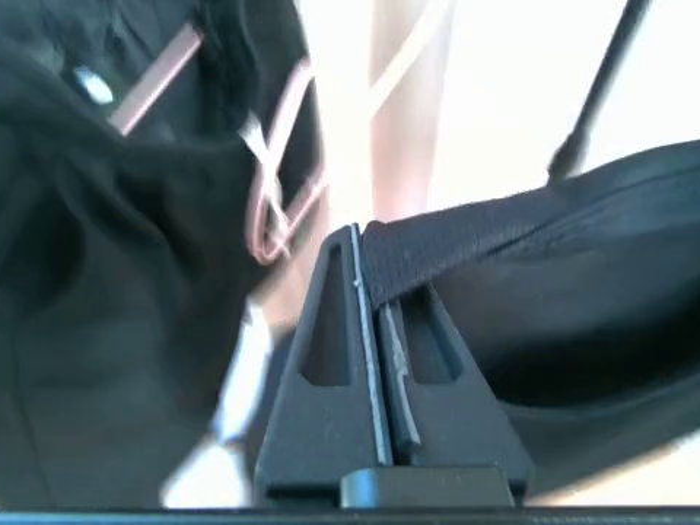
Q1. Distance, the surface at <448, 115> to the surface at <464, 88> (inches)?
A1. 2.0 inches.

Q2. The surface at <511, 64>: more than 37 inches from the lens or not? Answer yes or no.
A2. No.

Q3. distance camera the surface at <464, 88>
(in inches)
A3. 29.2 inches.

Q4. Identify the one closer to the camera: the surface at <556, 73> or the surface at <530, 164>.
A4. The surface at <556, 73>.

